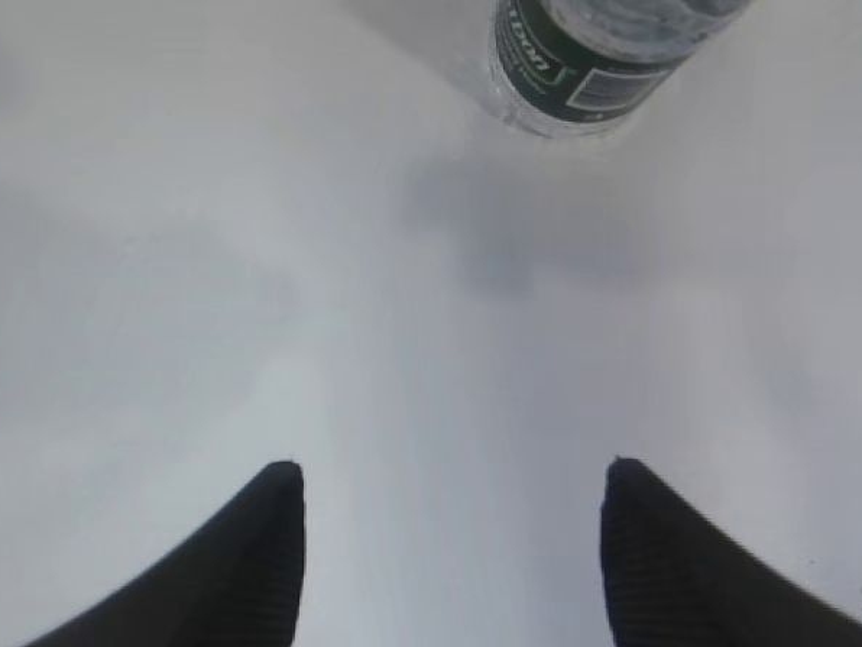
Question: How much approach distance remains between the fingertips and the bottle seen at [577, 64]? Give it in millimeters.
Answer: 96 mm

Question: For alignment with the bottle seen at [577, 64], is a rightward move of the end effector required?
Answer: yep

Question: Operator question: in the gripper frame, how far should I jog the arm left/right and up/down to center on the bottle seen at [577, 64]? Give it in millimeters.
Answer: right 32 mm, up 69 mm

